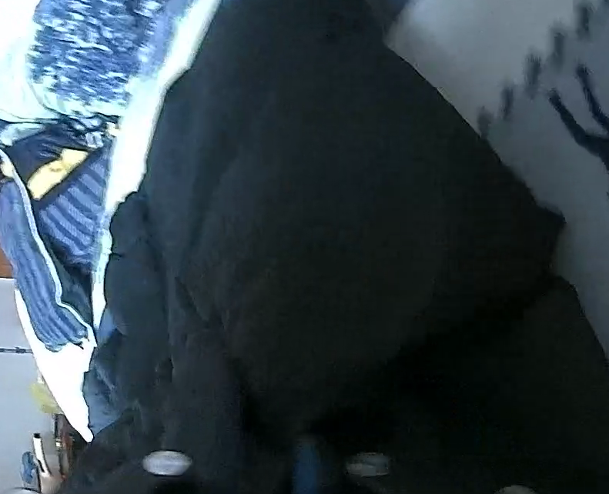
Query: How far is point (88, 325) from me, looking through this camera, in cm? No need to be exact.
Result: Its depth is about 90 cm.
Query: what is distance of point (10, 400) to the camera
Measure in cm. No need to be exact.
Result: 198 cm.
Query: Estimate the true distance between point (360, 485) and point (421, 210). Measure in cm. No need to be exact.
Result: 7 cm
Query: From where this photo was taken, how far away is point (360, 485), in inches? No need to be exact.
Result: 3 in from the camera.
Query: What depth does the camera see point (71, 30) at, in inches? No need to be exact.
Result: I'd estimate 24 in.
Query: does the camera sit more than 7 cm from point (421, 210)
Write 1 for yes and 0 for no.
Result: 1
